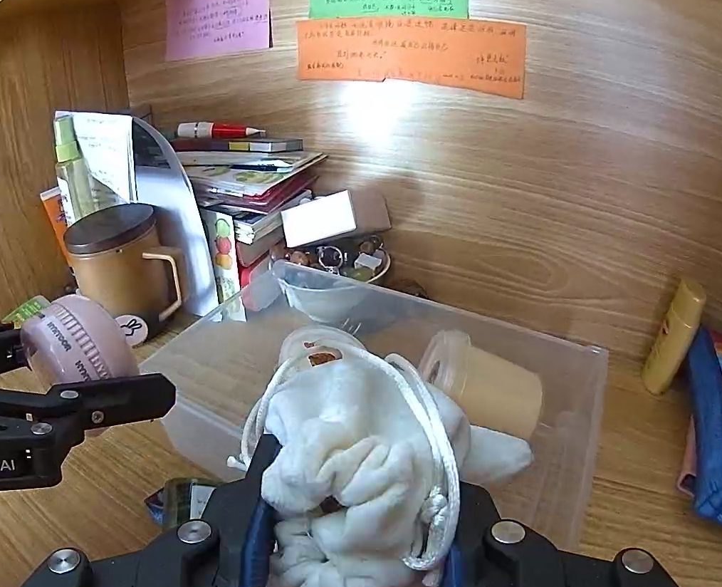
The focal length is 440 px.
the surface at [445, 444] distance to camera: 3.6 in
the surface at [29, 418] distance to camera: 4.5 in
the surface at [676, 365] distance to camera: 11.6 in
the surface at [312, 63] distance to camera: 14.7 in
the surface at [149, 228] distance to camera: 13.8 in
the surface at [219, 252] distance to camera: 14.9 in
